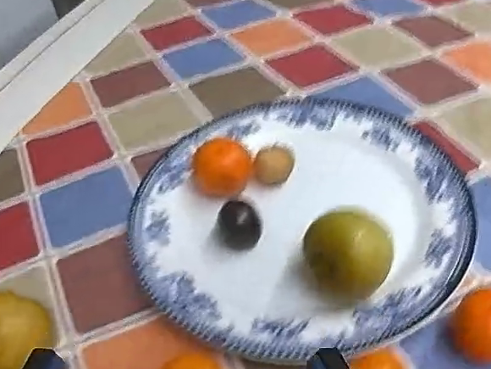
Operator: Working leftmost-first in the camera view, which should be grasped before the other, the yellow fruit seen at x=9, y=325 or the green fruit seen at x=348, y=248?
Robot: The yellow fruit.
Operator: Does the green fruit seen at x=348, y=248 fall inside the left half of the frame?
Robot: No.
